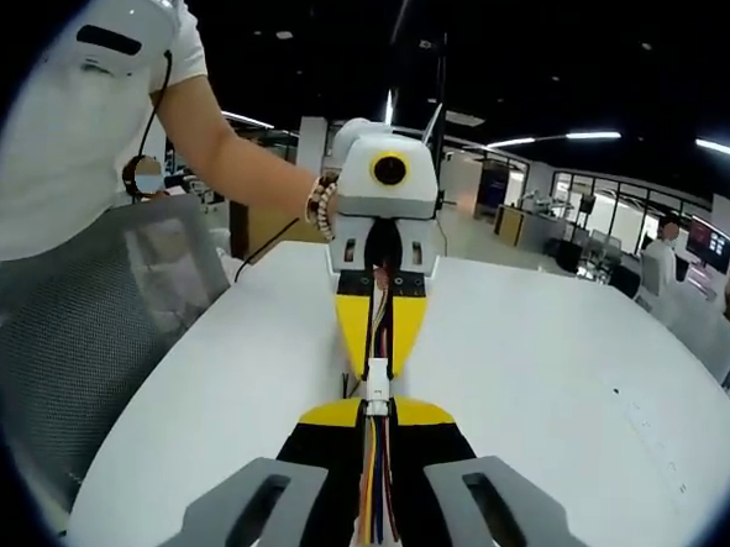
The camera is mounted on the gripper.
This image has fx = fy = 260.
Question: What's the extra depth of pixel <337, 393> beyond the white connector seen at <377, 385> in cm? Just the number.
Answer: 10.1

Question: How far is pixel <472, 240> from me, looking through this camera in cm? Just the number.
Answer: 442.8

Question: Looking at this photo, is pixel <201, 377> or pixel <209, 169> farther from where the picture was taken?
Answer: pixel <209, 169>

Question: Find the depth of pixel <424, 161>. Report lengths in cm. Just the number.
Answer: 18.0

